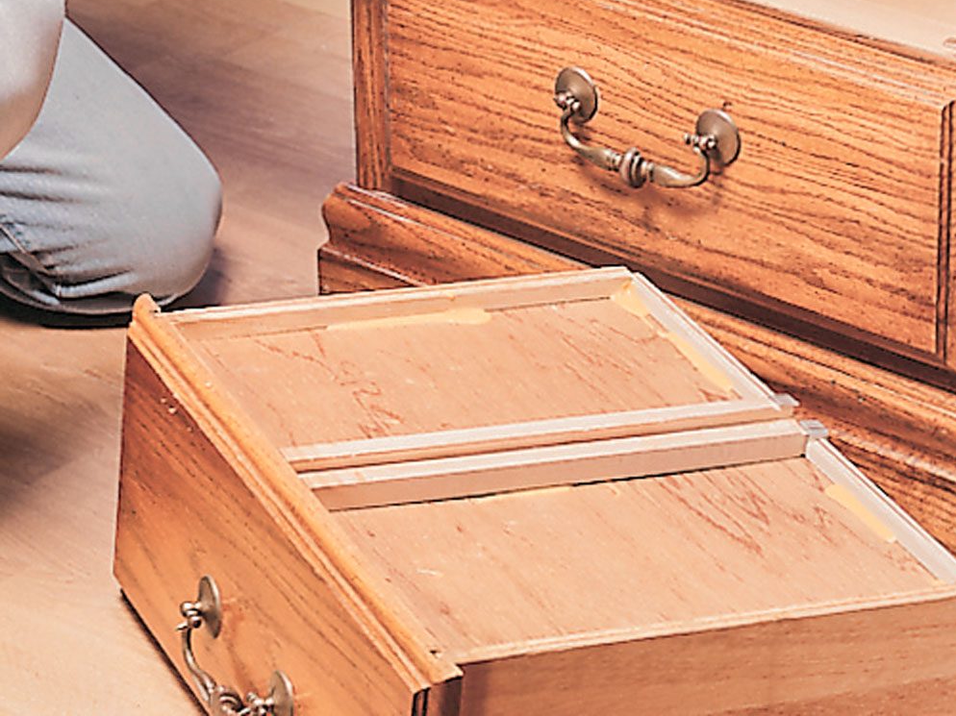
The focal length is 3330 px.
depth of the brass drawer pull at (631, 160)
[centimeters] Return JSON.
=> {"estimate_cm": 228.1}
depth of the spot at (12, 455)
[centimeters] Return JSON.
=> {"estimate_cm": 236.1}
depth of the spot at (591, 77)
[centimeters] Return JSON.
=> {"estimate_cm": 229.9}
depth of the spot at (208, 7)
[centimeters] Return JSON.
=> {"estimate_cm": 309.5}
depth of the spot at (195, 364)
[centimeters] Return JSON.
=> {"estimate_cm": 206.3}
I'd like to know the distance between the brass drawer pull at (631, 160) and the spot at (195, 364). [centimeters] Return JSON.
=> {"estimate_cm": 37.2}
